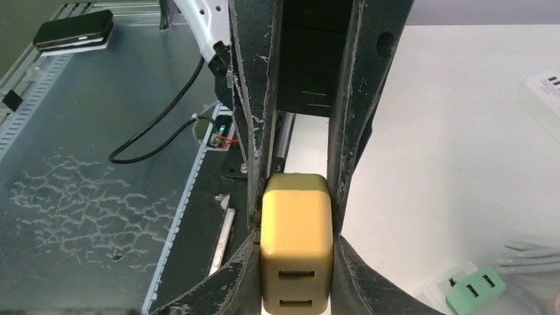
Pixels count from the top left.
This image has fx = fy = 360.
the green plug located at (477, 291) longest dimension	5.3 centimetres
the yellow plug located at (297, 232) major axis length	5.4 centimetres
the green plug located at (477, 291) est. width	2.9 centimetres
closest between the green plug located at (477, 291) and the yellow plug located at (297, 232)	the yellow plug
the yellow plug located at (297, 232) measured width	2.5 centimetres
